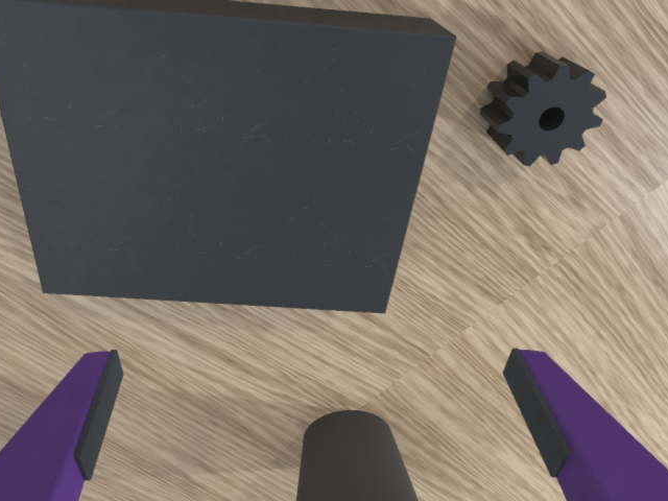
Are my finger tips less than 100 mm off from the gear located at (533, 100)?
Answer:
Nope.
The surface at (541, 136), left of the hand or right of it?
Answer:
The surface at (541, 136)? right.
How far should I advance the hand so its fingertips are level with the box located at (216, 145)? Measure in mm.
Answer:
Looks like 95 mm.
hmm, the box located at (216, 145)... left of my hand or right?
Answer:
Left, I think.
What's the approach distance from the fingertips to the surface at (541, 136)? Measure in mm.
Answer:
110 mm from the fingertips.
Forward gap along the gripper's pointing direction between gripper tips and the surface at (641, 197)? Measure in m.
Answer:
0.130 m from the fingertips.
